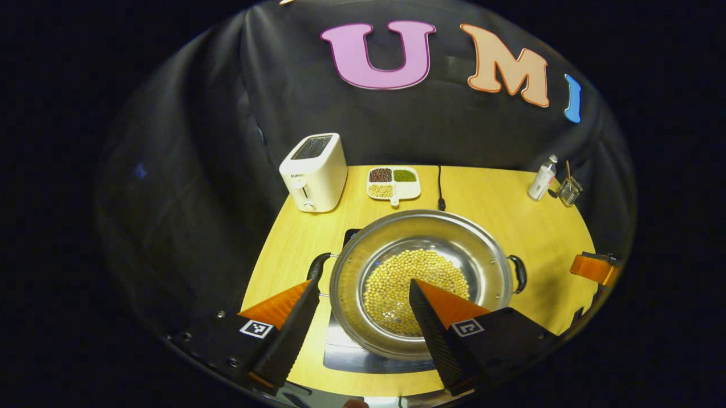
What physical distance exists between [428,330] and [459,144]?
610mm

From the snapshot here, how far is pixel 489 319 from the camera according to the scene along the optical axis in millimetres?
59

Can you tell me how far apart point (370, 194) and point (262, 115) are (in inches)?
20.50

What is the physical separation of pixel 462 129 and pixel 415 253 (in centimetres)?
46.3

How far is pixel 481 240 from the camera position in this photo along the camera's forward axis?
0.845 feet

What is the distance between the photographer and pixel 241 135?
0.534 m

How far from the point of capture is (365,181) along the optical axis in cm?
59.2

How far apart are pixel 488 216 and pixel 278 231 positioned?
1.989ft

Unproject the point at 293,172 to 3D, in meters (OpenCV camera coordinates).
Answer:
(-0.170, -0.087, 0.420)

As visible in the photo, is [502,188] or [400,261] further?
[502,188]

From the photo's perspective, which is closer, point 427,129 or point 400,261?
point 400,261

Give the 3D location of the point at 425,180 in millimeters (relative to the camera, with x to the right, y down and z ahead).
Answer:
(201, -85, 561)

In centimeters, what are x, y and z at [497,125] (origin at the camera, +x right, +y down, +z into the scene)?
(43.8, -29.5, 41.9)

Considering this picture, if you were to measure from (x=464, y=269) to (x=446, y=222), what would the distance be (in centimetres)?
10.6

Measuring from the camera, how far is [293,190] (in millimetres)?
462

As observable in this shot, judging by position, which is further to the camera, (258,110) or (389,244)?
(258,110)

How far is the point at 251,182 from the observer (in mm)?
651

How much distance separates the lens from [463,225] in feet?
0.905

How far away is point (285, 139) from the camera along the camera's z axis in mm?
601

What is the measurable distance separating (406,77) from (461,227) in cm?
48.6

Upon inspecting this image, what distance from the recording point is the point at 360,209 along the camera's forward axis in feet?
1.642
